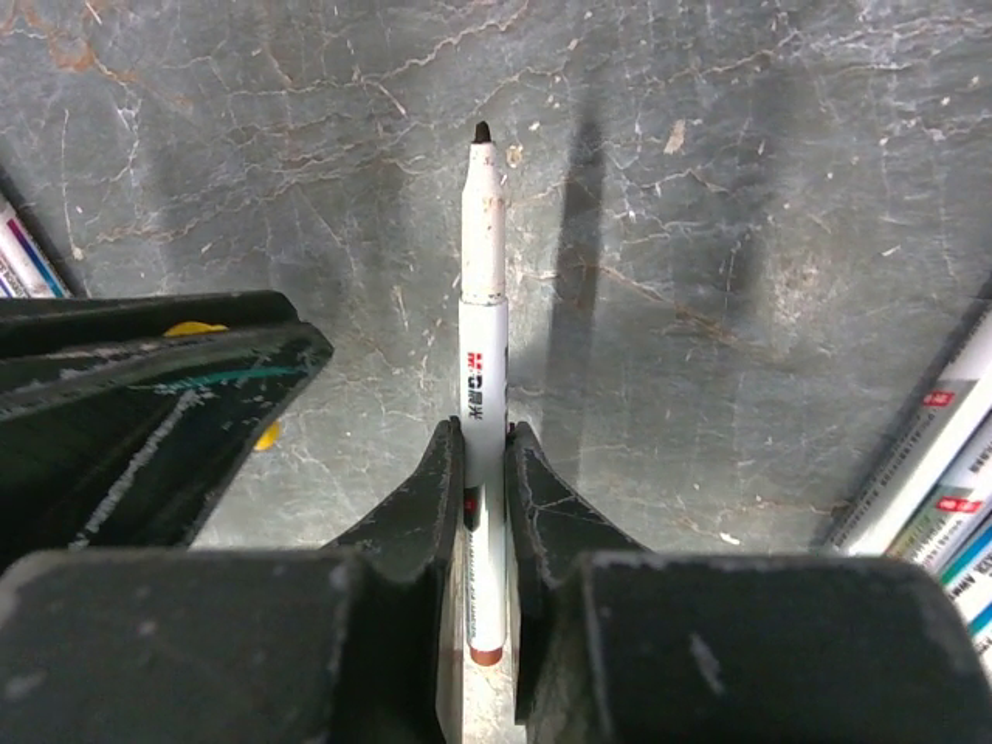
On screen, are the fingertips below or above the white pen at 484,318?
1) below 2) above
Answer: 1
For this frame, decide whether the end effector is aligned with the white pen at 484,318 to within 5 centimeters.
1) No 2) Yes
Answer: 2
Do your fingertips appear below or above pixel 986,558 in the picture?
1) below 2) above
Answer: 2
